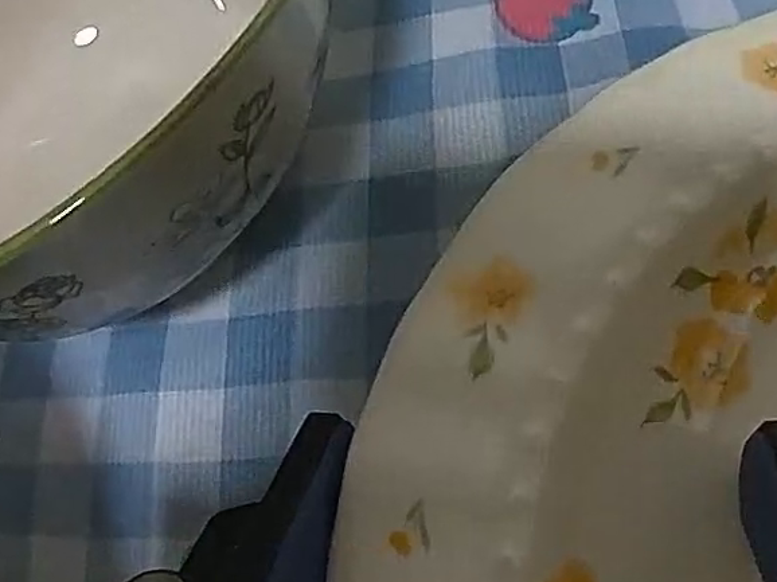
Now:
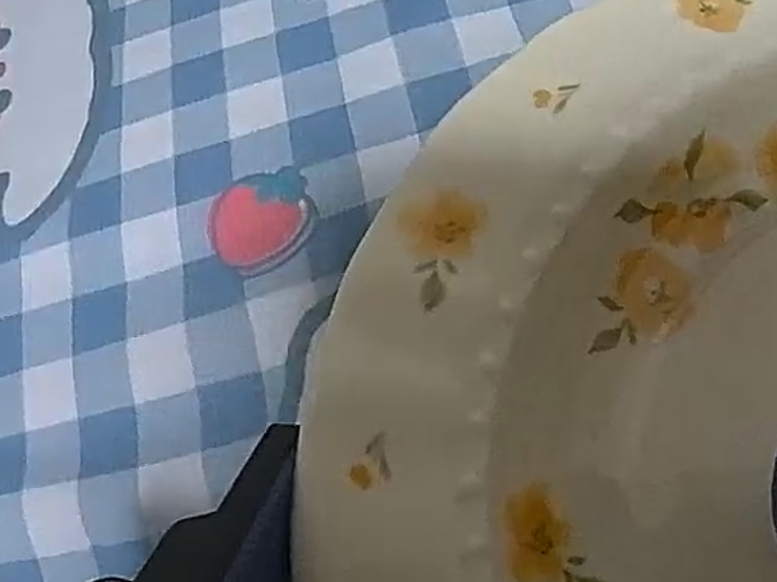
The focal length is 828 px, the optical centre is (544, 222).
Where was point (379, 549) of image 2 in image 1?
moved
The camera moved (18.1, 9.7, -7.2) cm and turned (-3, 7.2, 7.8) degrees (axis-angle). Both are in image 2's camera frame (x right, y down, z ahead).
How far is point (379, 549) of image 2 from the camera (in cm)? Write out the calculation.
In image 1: it moved, so can't triangulate
Estimated depth ≈ 9.8 cm
